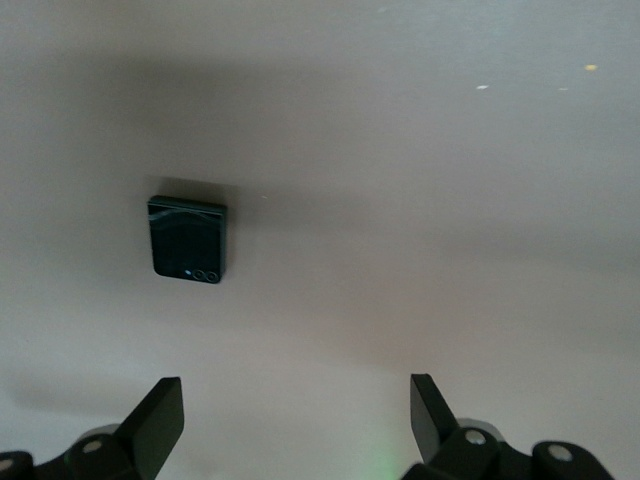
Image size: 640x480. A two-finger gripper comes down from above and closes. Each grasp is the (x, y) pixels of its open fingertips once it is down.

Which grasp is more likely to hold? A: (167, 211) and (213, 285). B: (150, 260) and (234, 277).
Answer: B

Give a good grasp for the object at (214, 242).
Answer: [[148, 232], [237, 246]]

